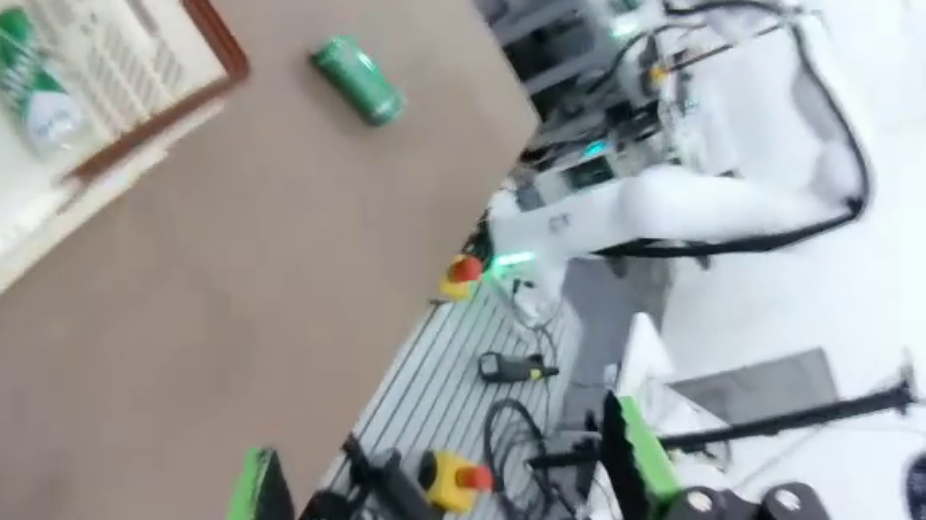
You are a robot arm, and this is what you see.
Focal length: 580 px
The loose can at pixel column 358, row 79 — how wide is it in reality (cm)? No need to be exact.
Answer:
About 6 centimetres across.
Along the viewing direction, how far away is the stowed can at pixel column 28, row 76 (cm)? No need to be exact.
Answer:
The depth is 37 centimetres.
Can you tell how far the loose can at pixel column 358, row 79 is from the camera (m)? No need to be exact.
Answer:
I'd estimate 0.69 metres.
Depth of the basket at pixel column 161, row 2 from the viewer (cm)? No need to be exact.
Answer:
Its depth is about 33 centimetres.
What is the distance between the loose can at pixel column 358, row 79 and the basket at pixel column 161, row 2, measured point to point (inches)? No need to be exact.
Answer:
About 15 inches.
